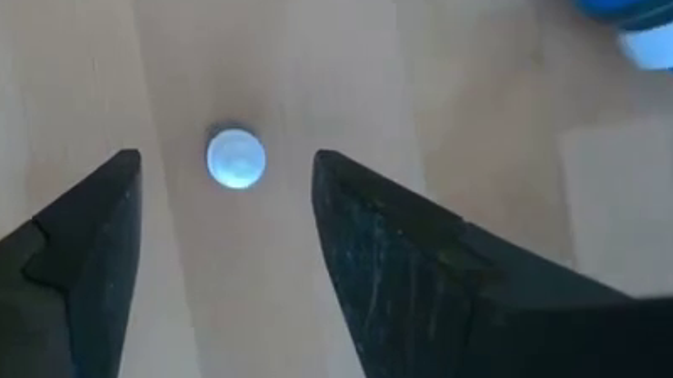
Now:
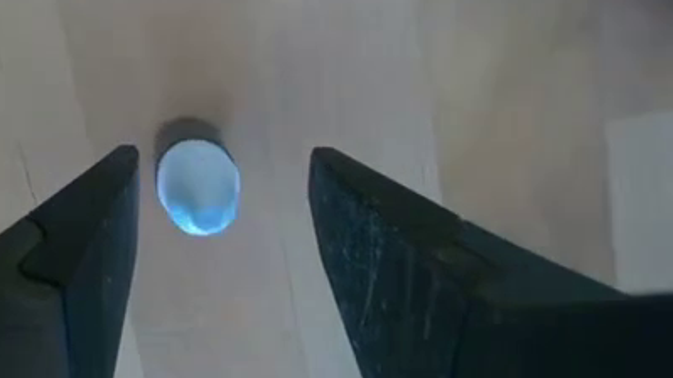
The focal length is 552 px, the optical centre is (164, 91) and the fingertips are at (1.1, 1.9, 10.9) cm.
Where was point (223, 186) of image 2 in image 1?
[253, 155]
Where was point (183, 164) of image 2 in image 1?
[225, 140]
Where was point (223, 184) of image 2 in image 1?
[253, 154]
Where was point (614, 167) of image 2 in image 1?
[566, 167]
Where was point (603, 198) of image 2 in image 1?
[558, 191]
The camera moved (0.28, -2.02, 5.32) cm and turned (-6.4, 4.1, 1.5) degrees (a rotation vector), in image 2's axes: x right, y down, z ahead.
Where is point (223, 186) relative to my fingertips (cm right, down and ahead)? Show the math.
In image 1: (253, 155)
Lens distortion: small
Without the rotation = (253, 155) rotated by (6.4, -4.1, -1.5) degrees = (213, 91)
Parallax in y = 91 − 186 = -95 px
Pixels from centre = 91 − 91 = 0 px
Depth = (focal length × move down − pixels from centre × move ahead) ÷ parallax = (552 × (-2.02) − 0 × 5.32) ÷ (-95) = (-1115.04 − 0) ÷ (-95) = -1115.04 ÷ (-95) = 11.7 cm
Right of the camera = (x − centre x) × depth ÷ focal length = (223 − 164) × 11.7 ÷ 552 = 1.3 cm
Down from the camera = (y − centre y) × depth ÷ focal length = (186 − 91) × 11.7 ÷ 552 = 2.0 cm
Offset = (right, down, depth) − fingertips = (1.3, 2.0, 11.7) − (1.1, 1.9, 10.9) = (0.2, 0.1, 0.8) cm
Between the fingers? maybe
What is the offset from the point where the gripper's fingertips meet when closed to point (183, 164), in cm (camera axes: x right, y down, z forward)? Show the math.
In image 1: (225, 140)
Lens distortion: small
Without the rotation = (225, 140) rotated by (6.4, -4.1, -1.5) degrees = (186, 77)
Parallax in y = 77 − 164 = -87 px
Pixels from centre = 77 − 91 = -14 px
Depth = (focal length × move down − pixels from centre × move ahead) ÷ parallax = (552 × (-2.02) − (-14) × 5.32) ÷ (-87) = (-1115.04 − (-74.48)) ÷ (-87) = -1040.56 ÷ (-87) = 12.0 cm
Right of the camera = (x − centre x) × depth ÷ focal length = (183 − 164) × 12.0 ÷ 552 = 0.4 cm
Down from the camera = (y − centre y) × depth ÷ focal length = (164 − 91) × 12.0 ÷ 552 = 1.6 cm
Offset = (right, down, depth) − fingertips = (0.4, 1.6, 12.0) − (1.1, 1.9, 10.9) = (-0.7, -0.3, 1.1) cm
Between the fingers? maybe
